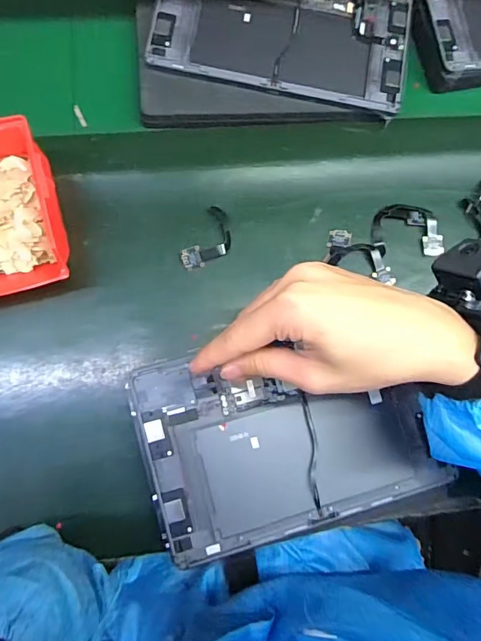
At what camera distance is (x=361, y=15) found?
1.516 feet

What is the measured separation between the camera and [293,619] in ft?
1.13

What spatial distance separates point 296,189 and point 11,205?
0.27 meters

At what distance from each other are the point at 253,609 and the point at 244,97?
47.3 centimetres

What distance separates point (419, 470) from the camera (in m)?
0.39

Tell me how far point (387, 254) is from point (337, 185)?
0.09 metres

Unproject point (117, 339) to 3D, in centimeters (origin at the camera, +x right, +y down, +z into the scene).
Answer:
(-11.4, 1.7, 41.3)

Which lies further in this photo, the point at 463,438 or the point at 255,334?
the point at 463,438

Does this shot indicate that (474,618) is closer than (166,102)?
Yes

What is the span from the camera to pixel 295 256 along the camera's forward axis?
447mm

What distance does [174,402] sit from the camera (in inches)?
14.99

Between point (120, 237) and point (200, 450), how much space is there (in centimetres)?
21.0

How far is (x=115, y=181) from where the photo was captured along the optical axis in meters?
0.43

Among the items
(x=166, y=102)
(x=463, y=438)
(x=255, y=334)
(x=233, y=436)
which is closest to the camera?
(x=255, y=334)

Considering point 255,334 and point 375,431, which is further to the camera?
point 375,431

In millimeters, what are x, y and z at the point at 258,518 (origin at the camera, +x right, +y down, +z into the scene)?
(15, 166, 374)

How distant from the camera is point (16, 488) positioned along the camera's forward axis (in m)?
0.38

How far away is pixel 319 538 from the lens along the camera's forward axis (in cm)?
47.2

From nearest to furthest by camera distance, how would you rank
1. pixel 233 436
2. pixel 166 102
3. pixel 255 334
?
1. pixel 255 334
2. pixel 233 436
3. pixel 166 102

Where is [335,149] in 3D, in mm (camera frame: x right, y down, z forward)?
(95, -172, 448)

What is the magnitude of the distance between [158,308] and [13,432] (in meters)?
0.17

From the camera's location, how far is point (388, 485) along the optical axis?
38.5cm

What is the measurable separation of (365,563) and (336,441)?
167mm
